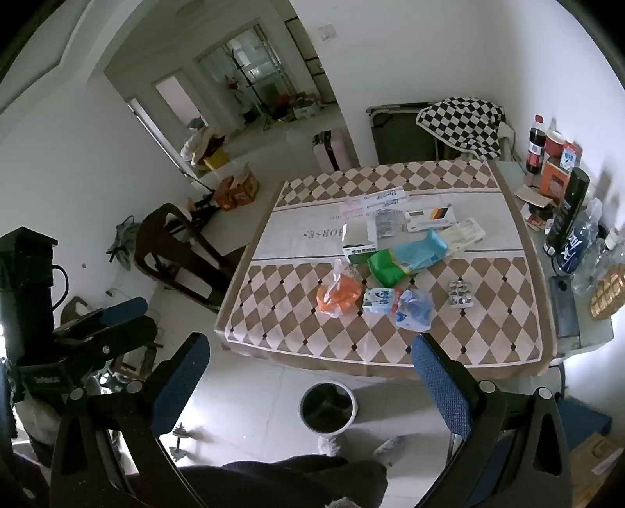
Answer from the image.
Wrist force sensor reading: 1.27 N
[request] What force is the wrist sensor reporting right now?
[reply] The wrist sensor is reporting a force of 1.27 N.
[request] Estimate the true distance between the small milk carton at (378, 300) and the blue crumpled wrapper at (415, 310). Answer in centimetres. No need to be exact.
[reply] 8
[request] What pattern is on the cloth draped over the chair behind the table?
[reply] black and white checks
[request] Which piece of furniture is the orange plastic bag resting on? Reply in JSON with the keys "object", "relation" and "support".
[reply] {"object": "orange plastic bag", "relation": "on", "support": "table"}
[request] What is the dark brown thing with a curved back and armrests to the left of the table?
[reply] It is a chair.
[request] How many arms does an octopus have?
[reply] An octopus has eight arms.
